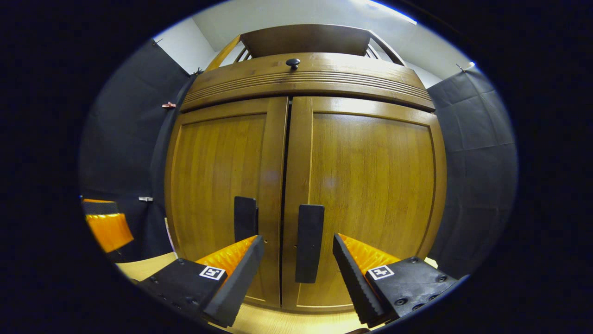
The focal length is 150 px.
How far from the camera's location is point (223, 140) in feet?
0.74

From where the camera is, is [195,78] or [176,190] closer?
[176,190]

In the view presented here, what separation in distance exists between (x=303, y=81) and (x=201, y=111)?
215 mm

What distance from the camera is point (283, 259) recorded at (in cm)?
19.7

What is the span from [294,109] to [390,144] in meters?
0.16

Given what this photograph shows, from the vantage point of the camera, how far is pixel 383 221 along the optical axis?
179 millimetres

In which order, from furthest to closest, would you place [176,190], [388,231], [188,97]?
[188,97] → [176,190] → [388,231]

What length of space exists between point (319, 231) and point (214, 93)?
34.6 centimetres

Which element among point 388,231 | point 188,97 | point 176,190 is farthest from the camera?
point 188,97

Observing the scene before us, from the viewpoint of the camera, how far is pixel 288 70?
0.23 m

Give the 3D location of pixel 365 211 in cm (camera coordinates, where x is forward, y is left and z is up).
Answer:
(18.6, -9.5, -6.5)

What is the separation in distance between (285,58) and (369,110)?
226 mm

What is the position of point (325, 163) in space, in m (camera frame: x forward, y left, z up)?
(0.201, -0.039, 0.011)

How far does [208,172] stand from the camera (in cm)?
22.3

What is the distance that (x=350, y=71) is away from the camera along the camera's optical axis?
211 mm

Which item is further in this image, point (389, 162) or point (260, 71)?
point (260, 71)

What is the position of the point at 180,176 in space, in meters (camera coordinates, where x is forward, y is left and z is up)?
(0.228, 0.231, -0.012)

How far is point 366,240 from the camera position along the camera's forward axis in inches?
7.11

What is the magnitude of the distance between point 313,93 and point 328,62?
0.11m

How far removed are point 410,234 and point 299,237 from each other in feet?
0.60

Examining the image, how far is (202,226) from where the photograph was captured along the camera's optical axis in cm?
21.5

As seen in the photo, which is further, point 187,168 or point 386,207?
point 187,168

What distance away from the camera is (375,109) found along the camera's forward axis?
0.639 feet
